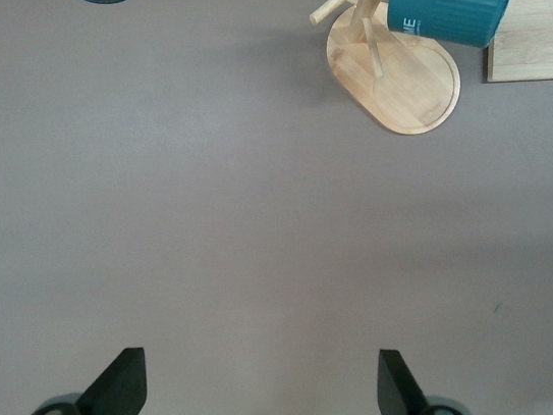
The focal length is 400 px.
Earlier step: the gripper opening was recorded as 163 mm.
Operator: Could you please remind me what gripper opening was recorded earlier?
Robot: The recorded gripper opening was 163 mm.
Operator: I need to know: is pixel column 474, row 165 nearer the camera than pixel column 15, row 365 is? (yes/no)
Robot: Yes.
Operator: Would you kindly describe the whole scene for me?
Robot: The view looks onto a smooth grey surface that is mostly empty. Towards the upper right are a wooden stand with pegs, a teal cup-like object with white lettering and the edge of a wooden board, while a small piece of something dark blue shows at the top left. Two black gripper fingers reach in from the bottom edge.
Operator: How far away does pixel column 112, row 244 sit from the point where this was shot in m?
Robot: 0.671 meters.
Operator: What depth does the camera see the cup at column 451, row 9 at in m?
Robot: 0.355 meters.
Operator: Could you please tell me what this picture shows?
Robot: It shows a mostly bare grey surface with a wooden stand on an oval base, a teal cup-like object and part of a wooden board near the top, and two dark gripper fingers at the bottom.
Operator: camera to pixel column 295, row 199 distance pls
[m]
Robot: 0.637 meters.
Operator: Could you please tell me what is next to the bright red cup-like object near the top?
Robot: The cup-like object is actually teal rather than red, and it is next to a wooden stand.
